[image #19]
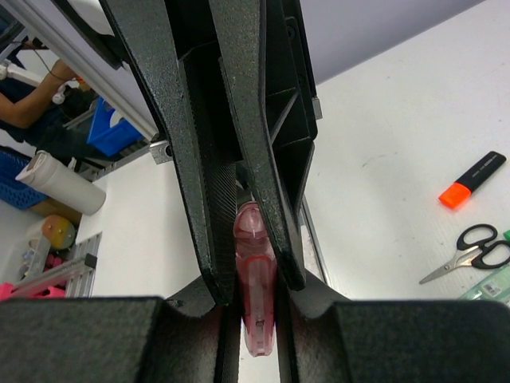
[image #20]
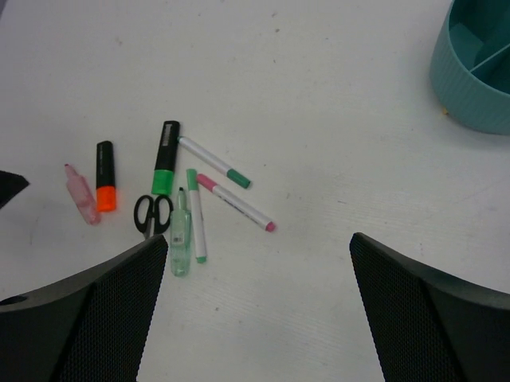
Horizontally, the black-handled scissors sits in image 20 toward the left.
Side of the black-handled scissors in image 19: right.
